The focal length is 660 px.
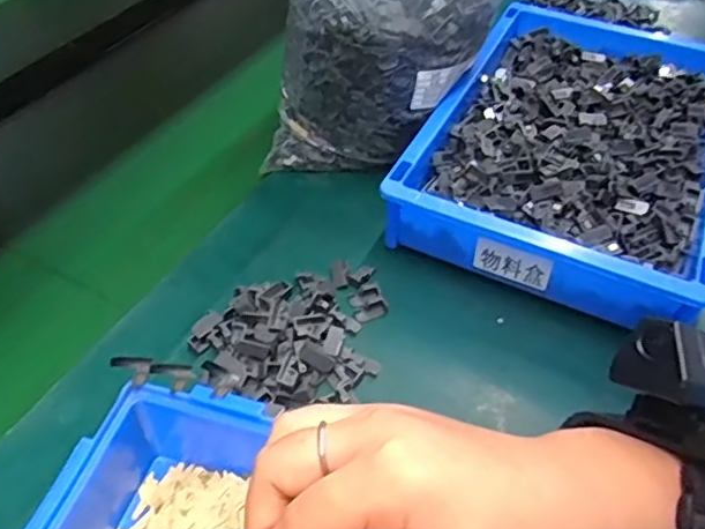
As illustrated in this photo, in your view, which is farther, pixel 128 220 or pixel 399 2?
pixel 128 220

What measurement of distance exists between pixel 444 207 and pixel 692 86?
292 mm

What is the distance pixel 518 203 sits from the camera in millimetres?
473

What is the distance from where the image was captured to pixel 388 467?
0.714 ft

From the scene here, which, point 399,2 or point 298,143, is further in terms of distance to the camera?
point 298,143

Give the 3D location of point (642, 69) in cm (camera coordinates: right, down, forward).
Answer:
(25.5, -17.2, 58.2)

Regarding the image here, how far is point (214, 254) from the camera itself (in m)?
0.49

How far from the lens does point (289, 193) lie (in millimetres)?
545

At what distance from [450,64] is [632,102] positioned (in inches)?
6.87

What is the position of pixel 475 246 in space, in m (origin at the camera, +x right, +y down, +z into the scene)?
(0.083, -0.013, 0.453)

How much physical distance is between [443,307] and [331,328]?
82mm

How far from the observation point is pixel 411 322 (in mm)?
455

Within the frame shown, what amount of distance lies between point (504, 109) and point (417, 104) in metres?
0.10

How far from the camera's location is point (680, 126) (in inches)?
20.91

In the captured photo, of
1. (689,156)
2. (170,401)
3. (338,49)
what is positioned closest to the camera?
(170,401)

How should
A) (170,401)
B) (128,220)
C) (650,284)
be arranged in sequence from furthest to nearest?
(128,220)
(650,284)
(170,401)

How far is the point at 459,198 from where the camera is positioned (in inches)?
19.12

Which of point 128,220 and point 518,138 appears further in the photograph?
point 128,220

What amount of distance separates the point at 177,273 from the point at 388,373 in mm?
166

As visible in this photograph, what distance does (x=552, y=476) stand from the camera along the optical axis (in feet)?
0.80

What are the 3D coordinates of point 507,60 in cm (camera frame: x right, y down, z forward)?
(14.4, -19.0, 60.9)

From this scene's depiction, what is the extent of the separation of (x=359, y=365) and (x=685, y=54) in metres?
0.41

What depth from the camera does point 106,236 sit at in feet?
2.10
